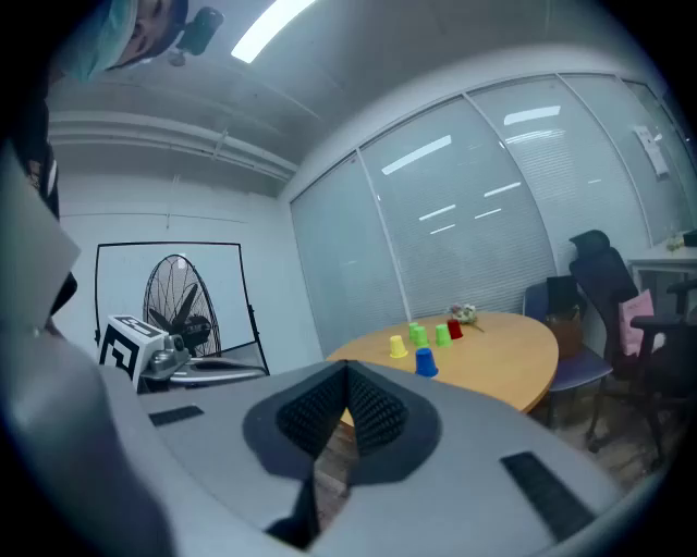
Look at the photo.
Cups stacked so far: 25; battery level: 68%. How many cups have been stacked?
25 cups.
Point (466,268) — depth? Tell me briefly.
From the viewpoint of this photo, point (466,268) is 3.2 ft away.
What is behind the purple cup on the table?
There's no purple cup on the table; the cups are yellow, green, red and blue.
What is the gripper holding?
The gripper isn't holding anything.
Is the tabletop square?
No, it's rounded.
